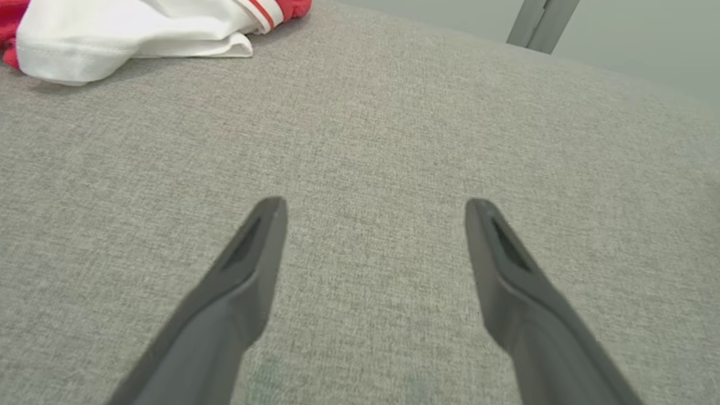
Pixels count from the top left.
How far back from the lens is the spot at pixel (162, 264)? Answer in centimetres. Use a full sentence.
The spot at pixel (162, 264) is at a depth of 16.0 cm.
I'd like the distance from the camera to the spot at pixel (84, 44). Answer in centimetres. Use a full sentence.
Looking through the camera, the spot at pixel (84, 44) is about 20.6 cm away.
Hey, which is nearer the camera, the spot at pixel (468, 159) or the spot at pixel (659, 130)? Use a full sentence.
Measured from the camera, the closer of the spot at pixel (468, 159) and the spot at pixel (659, 130) is the spot at pixel (468, 159).
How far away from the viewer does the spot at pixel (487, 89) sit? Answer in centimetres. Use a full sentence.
From where the picture was taken, the spot at pixel (487, 89) is about 29.2 cm away.
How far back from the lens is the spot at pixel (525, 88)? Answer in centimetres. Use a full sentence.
The spot at pixel (525, 88) sits 30.5 cm from the camera.
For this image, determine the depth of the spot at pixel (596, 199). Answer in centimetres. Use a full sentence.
From where the picture was taken, the spot at pixel (596, 199) is about 22.9 cm away.
